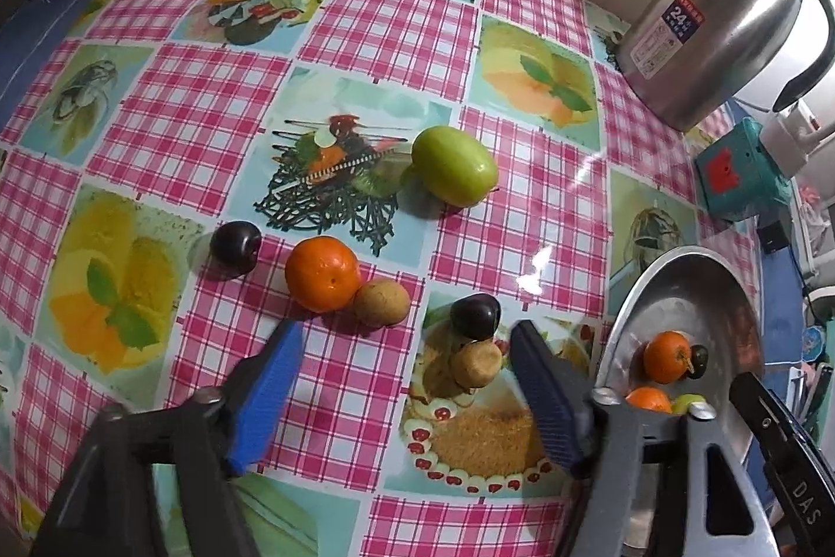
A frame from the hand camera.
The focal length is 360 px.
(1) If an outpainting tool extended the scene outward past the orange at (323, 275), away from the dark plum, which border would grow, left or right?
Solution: left
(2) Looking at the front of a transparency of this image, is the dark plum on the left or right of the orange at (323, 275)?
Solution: right
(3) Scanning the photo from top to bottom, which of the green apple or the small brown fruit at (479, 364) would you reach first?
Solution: the green apple
